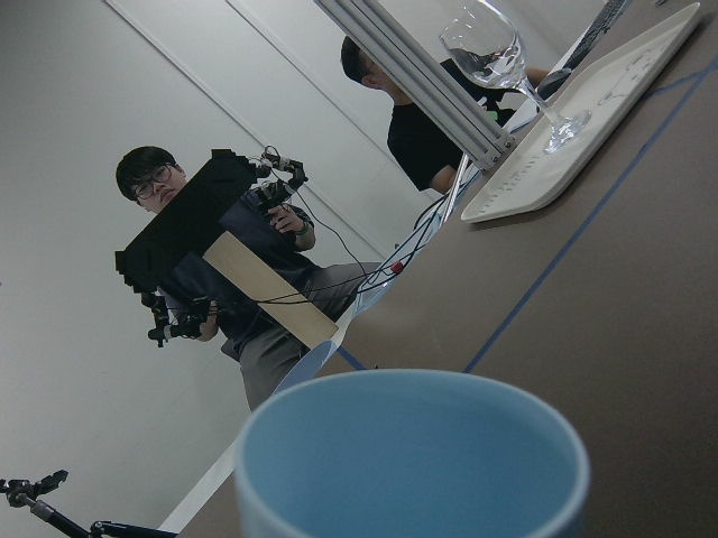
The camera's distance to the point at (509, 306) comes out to 1.4 feet.
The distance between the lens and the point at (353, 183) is 9.2 feet.
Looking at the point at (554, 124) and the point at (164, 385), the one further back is the point at (164, 385).
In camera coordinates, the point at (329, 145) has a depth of 9.1 feet.
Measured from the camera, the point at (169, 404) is 8.5 feet away.
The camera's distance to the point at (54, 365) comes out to 8.1 feet.
